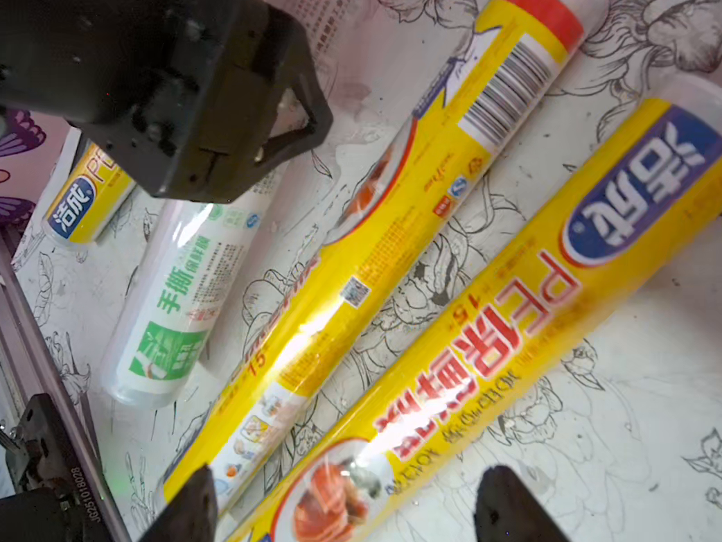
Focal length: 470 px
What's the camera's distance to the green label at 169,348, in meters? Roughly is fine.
0.24 m.
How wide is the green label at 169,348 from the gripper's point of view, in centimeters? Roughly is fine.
3 cm.
